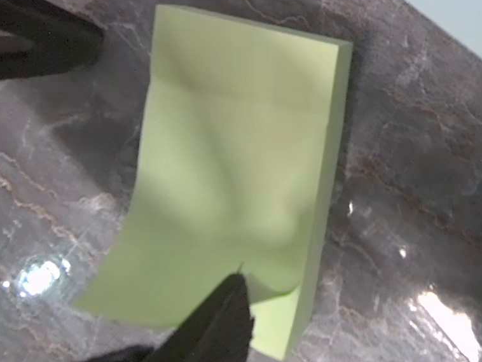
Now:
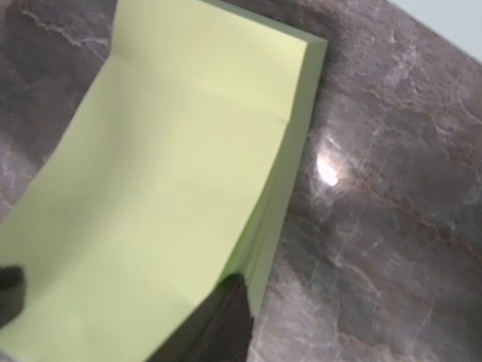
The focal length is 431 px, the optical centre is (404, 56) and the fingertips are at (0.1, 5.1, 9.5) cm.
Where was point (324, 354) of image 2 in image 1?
[325, 325]
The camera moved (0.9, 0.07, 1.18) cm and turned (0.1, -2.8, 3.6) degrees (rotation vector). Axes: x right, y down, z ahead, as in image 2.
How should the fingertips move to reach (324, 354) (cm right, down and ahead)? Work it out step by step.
In image 1: (325, 325)
Lens distortion: small
With the camera's turn undone = (325, 325) rotated by (-0.1, 2.8, -3.6) degrees = (363, 328)
Parallax in x = 363 - 324 = 39 px
Pixels from centre = 363 - 404 = -41 px
Depth = (focal length × move right - pixels from centre × move ahead) / parallax = (431 × 0.9 - (-41) × 1.18) / 39 = (387.9 - (-48.38)) / 39 = 436.28 / 39 = 11.2 cm
Right of the camera ≈ -2.1 cm
Down from the camera ≈ 7.2 cm
From the fingertips = (right, down, depth) - fingertips = (-2.1, 7.2, 11.2) - (0.1, 5.1, 9.5) = (-2.2, 2.1, 1.7) cm
Between the fingers? no
